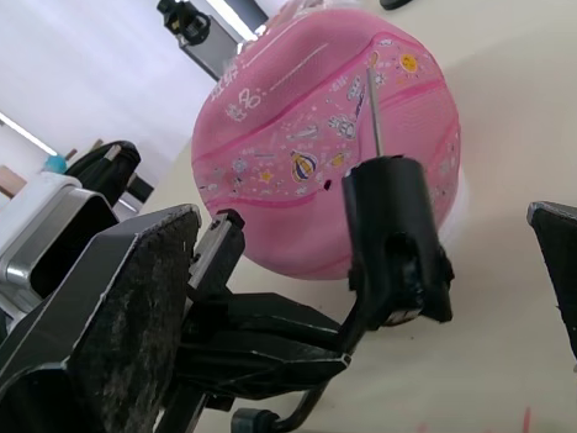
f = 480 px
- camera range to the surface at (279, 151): 12.5 inches
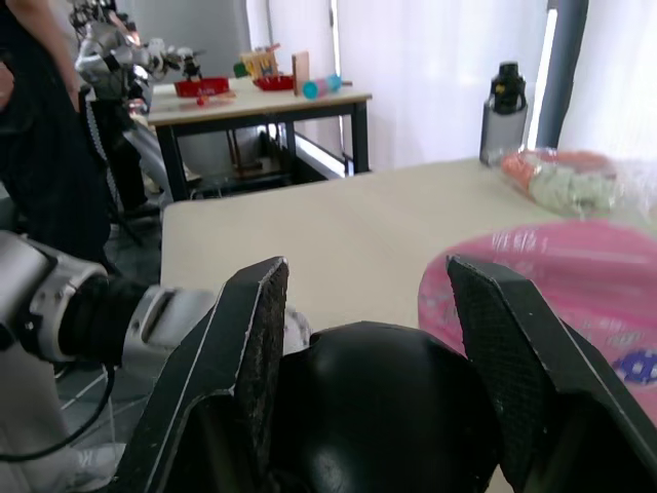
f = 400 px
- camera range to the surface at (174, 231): 25.4 inches
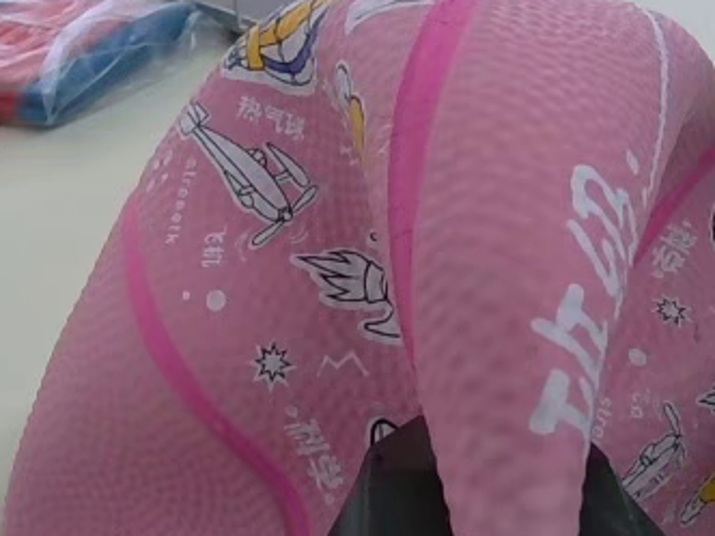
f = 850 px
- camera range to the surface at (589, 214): 2.8 inches
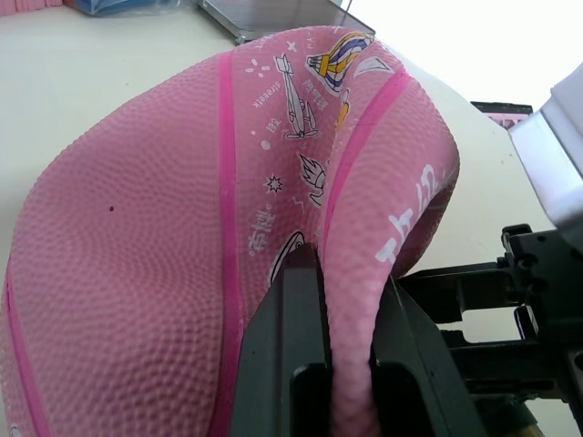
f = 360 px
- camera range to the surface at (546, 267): 4.6 inches
